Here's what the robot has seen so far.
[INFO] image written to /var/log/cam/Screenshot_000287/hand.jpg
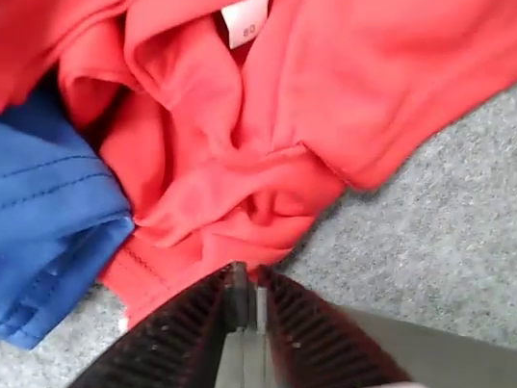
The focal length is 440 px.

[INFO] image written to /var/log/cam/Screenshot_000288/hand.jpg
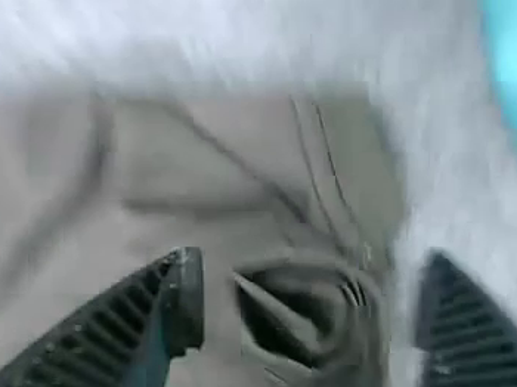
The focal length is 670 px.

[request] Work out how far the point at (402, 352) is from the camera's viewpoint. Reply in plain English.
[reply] Around 26.3 cm.
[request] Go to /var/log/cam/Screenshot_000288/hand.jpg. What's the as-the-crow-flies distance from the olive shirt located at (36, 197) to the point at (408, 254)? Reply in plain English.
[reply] ~13.8 cm
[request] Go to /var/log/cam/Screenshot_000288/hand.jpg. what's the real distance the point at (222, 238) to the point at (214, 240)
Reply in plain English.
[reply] I'd say 0.3 cm.
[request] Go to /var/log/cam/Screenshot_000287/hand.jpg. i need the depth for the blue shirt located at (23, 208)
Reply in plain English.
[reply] Maybe 11.2 cm.
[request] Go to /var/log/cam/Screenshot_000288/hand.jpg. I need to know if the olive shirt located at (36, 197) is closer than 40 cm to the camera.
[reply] Yes
